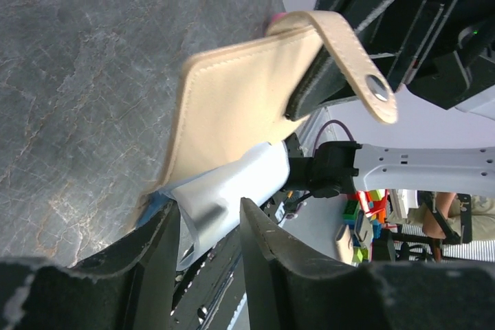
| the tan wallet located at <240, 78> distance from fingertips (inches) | 2.8 |
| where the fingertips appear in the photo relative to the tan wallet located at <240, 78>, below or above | below |
